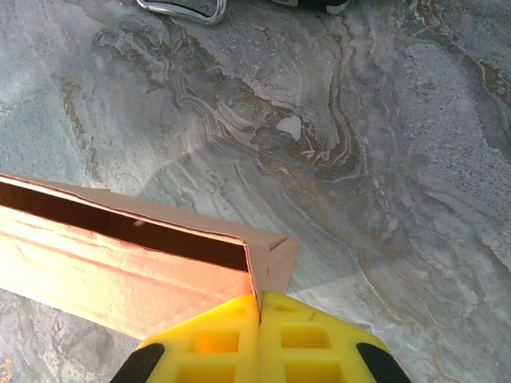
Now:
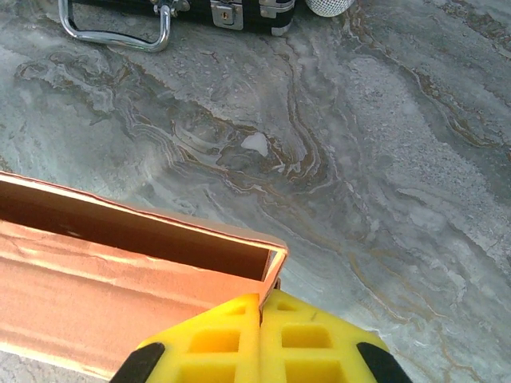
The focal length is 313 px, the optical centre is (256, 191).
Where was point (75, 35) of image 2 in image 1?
[143, 5]
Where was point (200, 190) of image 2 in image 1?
[231, 165]
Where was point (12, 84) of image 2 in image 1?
[89, 50]
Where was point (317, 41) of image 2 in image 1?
[376, 21]
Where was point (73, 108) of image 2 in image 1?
[135, 75]
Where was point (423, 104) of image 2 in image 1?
[481, 103]
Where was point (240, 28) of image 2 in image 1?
[295, 5]
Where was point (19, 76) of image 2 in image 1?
[96, 42]
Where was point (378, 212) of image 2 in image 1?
[399, 212]
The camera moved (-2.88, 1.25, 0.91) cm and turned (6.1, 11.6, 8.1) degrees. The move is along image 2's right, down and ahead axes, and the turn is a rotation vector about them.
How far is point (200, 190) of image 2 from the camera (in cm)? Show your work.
Same point in image 1: (231, 165)
Lens distortion: small
Without the rotation = (231, 165) rotated by (-6.1, -11.6, -8.1) degrees = (164, 207)
Disparity in x = 164 - 200 = -36 px
Pixels from centre = 164 - 256 = -92 px
Depth = (focal length * move right - pixels from centre * move ahead) / disparity = (313 * (-2.88) - (-92) * 0.91) / (-36) = (-901.44 - (-83.72)) / (-36) = -817.72 / (-36) = 22.7 cm
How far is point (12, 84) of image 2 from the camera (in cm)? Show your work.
Same point in image 1: (89, 50)
Lens distortion: small
Without the rotation = (89, 50) rotated by (-6.1, -11.6, -8.1) degrees = (-13, 103)
Disparity in x = -13 - 12 = -25 px
Pixels from centre = -13 - 256 = -269 px
Depth = (focal length * move right - pixels from centre * move ahead) / disparity = (313 * (-2.88) - (-269) * 0.91) / (-25) = (-901.44 - (-244.79)) / (-25) = -656.65 / (-25) = 26.3 cm
